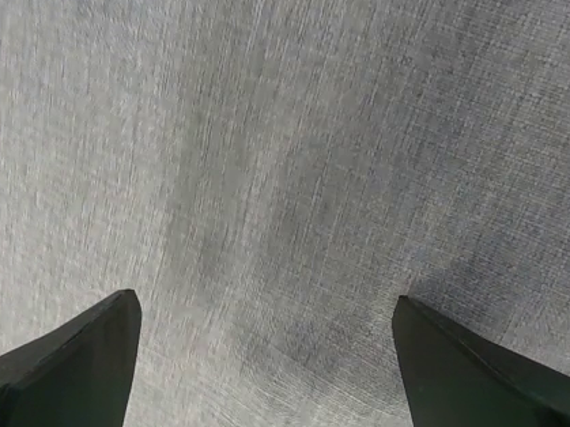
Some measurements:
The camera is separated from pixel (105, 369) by 12cm.
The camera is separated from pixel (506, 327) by 14cm.
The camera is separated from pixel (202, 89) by 15cm.
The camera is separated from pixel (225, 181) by 16cm.
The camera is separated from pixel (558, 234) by 13cm.
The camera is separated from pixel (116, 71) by 16cm.
